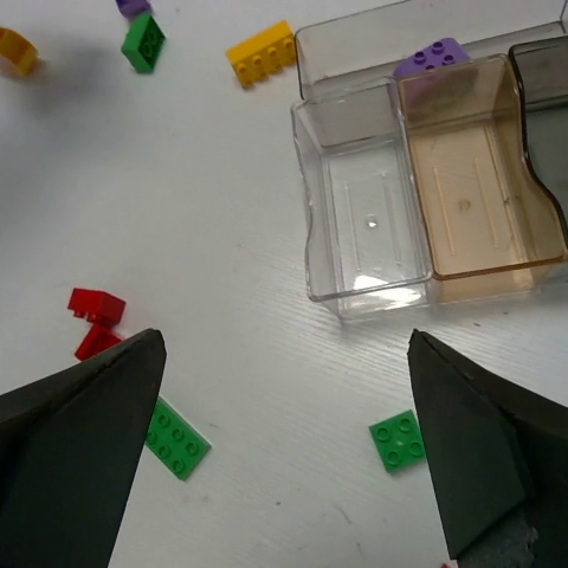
In the wrist camera's frame, what's the left/right, up/down and forward/back translation from the green lego at [172, 440] to the green square brick at [143, 42]? Give it in cm.
=> left 6.6 cm; up 37.1 cm; forward 12.3 cm
The location of the red lego at [98, 307]: how do I move the green lego at [172, 440] there, using the camera's left/right, up/down and forward/back? Give it in cm.
=> left 6.8 cm; up 10.1 cm; forward 2.6 cm
Is the red lego at [98, 307] thinner than 3.7 cm in width?
=> yes
